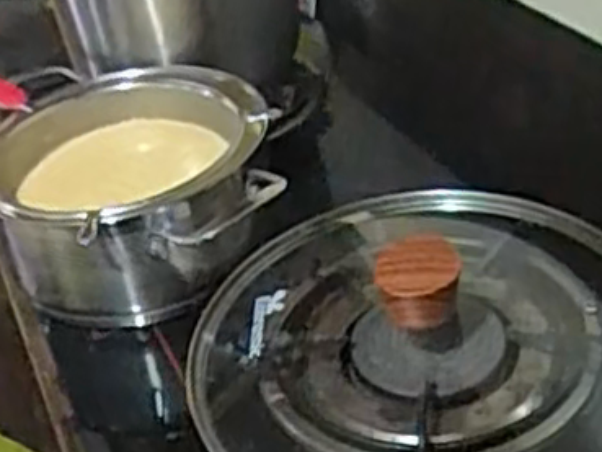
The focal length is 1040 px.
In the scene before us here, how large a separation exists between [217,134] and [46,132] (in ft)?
0.428

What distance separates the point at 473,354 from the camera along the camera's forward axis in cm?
62.9

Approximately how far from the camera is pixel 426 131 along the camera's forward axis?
1.088m

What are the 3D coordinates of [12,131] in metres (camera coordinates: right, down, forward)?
(-0.220, -0.072, 0.794)

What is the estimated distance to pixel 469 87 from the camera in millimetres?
1019

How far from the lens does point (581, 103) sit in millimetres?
818

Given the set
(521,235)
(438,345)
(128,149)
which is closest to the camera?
(438,345)

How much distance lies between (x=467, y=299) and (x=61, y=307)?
0.899ft

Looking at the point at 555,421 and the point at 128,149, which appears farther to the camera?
the point at 128,149

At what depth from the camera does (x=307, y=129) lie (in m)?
0.905

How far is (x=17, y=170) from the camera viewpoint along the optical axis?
79.9cm

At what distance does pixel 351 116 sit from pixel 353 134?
0.070 ft

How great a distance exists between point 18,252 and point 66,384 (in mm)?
103

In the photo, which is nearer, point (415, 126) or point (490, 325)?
point (490, 325)

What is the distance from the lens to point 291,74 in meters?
0.920

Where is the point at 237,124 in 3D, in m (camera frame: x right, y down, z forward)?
(-0.047, -0.075, 0.764)

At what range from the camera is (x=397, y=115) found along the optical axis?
111.7 centimetres

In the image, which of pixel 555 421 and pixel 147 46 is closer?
pixel 555 421

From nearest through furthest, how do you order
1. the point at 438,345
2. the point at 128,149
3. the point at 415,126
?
the point at 438,345, the point at 128,149, the point at 415,126

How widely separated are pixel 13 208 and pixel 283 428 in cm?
22.7

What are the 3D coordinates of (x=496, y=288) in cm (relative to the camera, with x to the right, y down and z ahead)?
(12.9, 4.1, 68.5)

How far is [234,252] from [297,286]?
51 mm

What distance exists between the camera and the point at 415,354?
63.3cm
